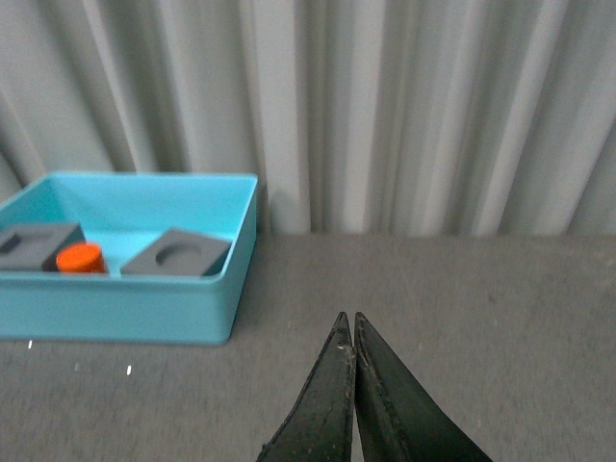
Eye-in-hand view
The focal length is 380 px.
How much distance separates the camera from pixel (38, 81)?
49.4 centimetres

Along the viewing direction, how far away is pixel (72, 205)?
59.4 centimetres

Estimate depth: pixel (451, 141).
54.9 centimetres

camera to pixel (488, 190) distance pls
59.3 centimetres

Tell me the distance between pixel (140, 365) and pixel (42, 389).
9.2 centimetres

